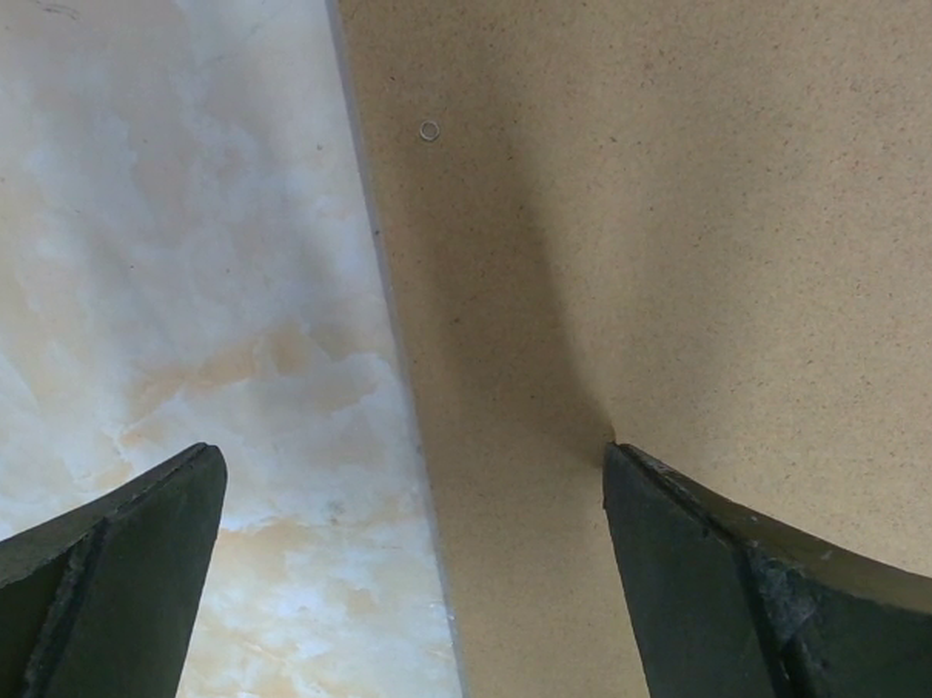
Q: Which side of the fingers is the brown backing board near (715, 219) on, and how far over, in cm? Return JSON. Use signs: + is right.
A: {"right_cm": 5.8}
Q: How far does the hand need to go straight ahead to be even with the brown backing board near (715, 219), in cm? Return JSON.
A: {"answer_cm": 2.2}
